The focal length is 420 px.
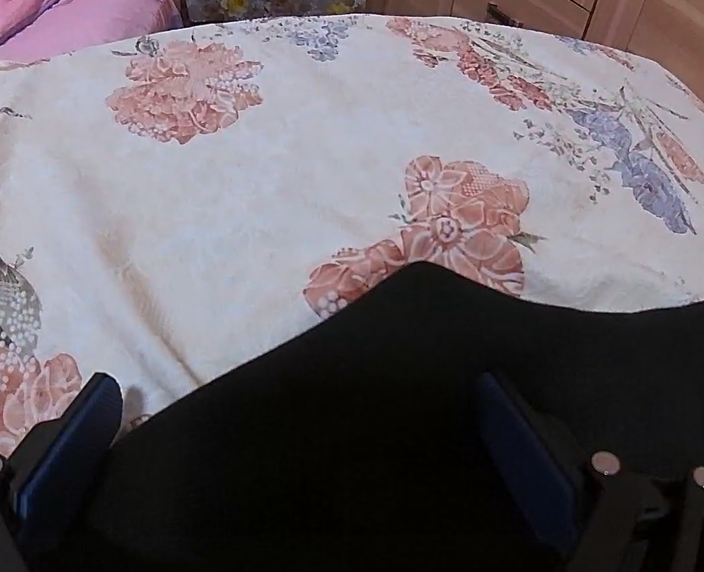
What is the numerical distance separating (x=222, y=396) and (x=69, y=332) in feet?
0.18

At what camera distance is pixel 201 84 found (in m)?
0.20

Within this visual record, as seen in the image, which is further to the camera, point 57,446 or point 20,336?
point 20,336

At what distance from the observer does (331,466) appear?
11.5 centimetres

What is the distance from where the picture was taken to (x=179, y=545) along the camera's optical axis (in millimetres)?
94

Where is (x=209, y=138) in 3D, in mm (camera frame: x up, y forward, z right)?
(66, 173, -63)

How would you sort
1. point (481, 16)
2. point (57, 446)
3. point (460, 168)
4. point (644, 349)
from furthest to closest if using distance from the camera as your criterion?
point (481, 16)
point (460, 168)
point (644, 349)
point (57, 446)

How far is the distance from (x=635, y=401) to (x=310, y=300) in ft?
0.43

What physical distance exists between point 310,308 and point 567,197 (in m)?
0.14

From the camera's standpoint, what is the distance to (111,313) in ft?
0.40

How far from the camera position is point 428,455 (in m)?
0.12

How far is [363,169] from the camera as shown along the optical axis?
6.80 inches

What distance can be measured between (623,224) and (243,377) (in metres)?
0.19

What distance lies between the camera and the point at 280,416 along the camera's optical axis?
120 mm

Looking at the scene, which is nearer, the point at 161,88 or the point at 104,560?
the point at 104,560

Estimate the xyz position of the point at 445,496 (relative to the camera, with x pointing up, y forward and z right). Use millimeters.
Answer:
(-63, 113, 30)

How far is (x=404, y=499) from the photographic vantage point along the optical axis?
0.11m

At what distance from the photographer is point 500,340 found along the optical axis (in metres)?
0.14

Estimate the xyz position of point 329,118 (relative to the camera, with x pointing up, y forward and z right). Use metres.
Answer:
(0.080, 0.190, -0.009)

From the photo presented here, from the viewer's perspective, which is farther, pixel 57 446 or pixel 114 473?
pixel 114 473

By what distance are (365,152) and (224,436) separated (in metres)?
0.13

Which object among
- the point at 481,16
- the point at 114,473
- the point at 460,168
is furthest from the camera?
the point at 481,16
